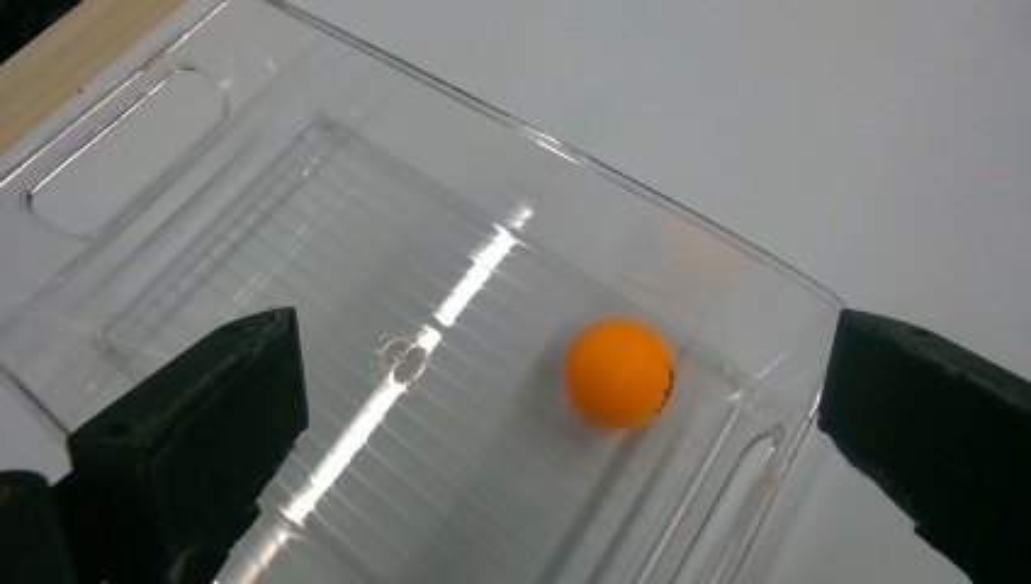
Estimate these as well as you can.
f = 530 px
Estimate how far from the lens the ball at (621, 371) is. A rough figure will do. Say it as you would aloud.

eighteen centimetres

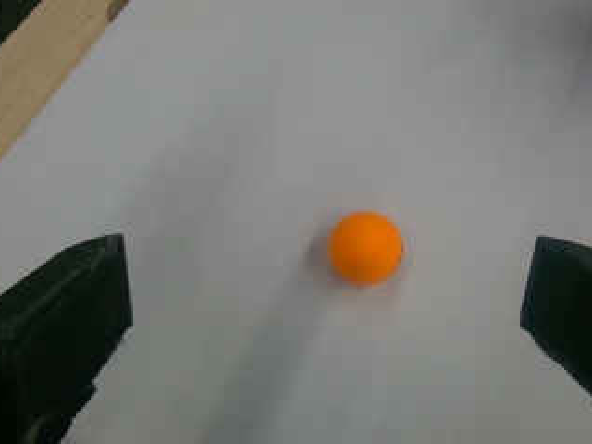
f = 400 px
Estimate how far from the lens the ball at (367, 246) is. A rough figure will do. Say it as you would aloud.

twenty-one centimetres

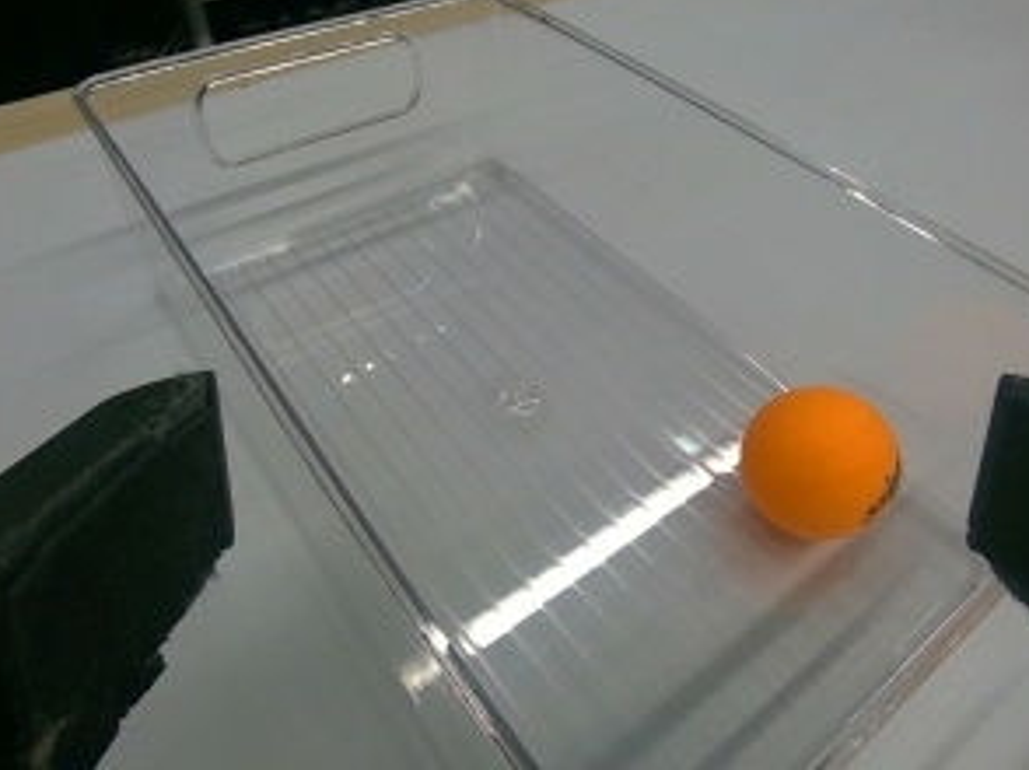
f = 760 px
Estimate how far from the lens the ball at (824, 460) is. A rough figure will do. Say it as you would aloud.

nineteen centimetres

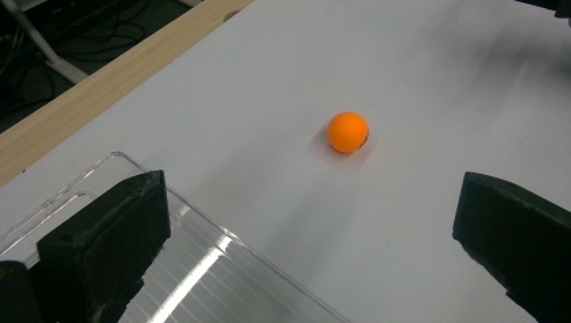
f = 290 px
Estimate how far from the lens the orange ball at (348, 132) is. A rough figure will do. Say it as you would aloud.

twenty-eight centimetres

